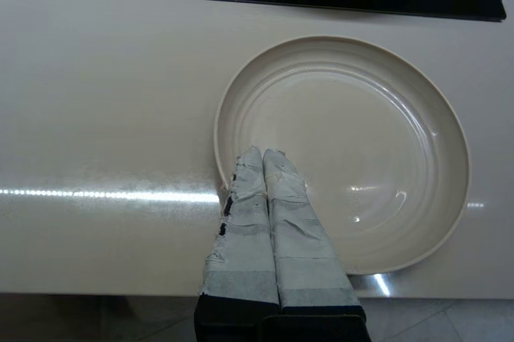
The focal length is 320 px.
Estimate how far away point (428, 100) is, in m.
0.278
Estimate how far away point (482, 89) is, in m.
0.315
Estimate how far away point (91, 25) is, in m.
0.288
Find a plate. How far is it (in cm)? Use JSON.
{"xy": [342, 150], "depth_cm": 27.3}
